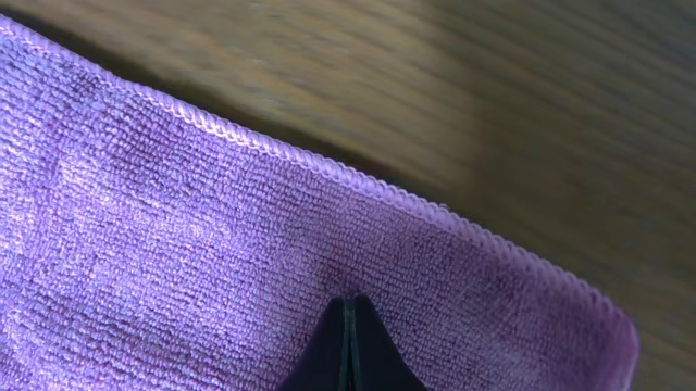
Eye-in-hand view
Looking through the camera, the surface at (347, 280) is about 9.8 cm away.
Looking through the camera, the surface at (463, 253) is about 10.0 cm away.
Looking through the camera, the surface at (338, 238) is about 9.8 cm away.
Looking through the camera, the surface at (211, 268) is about 9.6 cm away.
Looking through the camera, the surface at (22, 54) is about 9.2 cm away.
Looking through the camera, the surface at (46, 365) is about 9.3 cm away.
